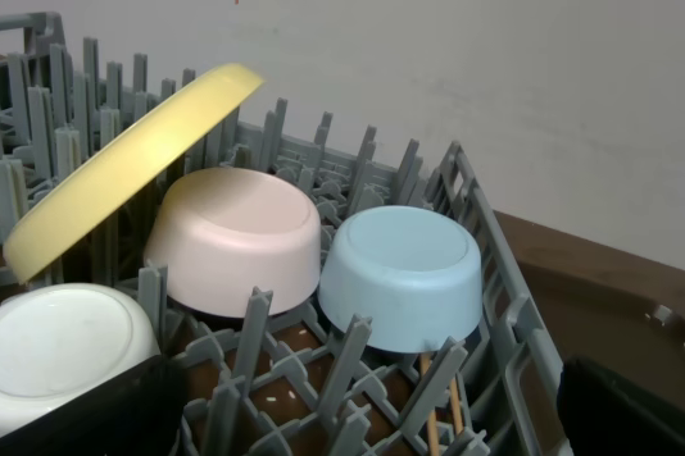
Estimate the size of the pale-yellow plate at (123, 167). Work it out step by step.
True size ~ 15.8 cm
Edges: (8, 263), (244, 66)
Size in pixels = sqrt((244 - 8)**2 + (263 - 66)**2) = 307 px
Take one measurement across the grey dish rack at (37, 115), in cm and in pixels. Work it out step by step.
True size ~ 28.5 cm
Edges: (90, 279), (524, 279)
Size in pixels = 524 - 90 = 434 px
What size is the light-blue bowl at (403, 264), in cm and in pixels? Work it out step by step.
True size ~ 10.2 cm
Edges: (321, 279), (480, 279)
Size in pixels = 480 - 321 = 159 px
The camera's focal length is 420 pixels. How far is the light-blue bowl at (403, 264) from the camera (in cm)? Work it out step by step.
Depth = focal length * true size / size in pixels = 420 * 10.2 / 159 = 26.9 cm
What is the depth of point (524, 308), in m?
0.266
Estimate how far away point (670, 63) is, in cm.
52.4
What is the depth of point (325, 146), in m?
0.593
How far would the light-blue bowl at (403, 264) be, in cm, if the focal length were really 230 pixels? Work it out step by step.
Depth = focal length * true size / size in pixels = 230 * 10.2 / 159 = 14.8 cm
